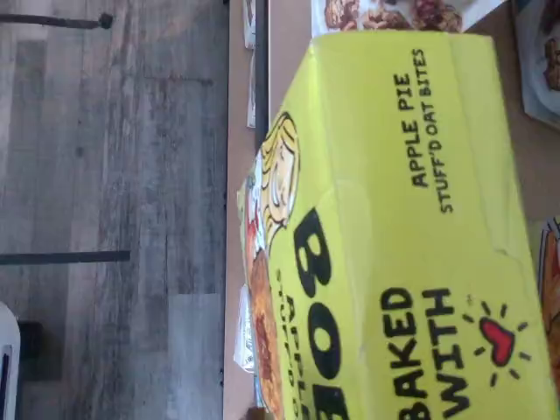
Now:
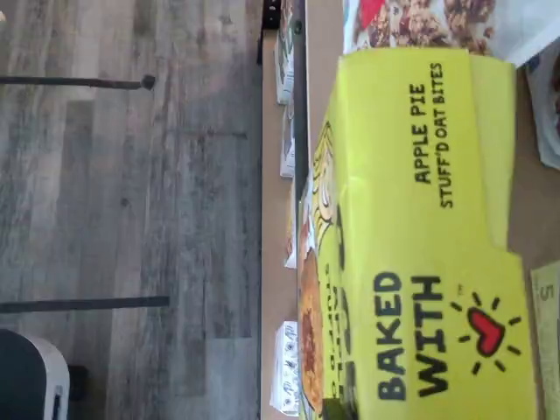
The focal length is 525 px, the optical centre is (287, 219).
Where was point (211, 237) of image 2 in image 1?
[174, 190]
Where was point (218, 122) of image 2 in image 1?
[181, 67]
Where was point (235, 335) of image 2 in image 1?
[199, 291]
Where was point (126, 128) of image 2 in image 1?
[81, 70]
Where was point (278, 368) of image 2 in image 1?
[241, 326]
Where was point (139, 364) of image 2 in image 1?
[98, 320]
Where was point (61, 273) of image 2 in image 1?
[13, 225]
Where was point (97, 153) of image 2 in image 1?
[50, 97]
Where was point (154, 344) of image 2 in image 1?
[114, 300]
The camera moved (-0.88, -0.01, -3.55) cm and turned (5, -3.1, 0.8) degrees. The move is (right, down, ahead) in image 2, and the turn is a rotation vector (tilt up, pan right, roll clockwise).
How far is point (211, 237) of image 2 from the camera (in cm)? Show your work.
In image 1: (174, 190)
Lens distortion: small
Without the rotation = (174, 190) rotated by (-5, 3.1, -0.8) degrees = (203, 237)
Disparity in x = 203 - 211 = -8 px, too small to triangulate
Estimated depth: about 105.3 cm
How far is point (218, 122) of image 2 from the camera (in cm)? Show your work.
In image 1: (181, 67)
Lens distortion: small
Without the rotation = (181, 67) rotated by (-5, 3.1, -0.8) degrees = (210, 118)
Disparity in x = 210 - 218 = -8 px, too small to triangulate
Estimated depth: about 113.1 cm
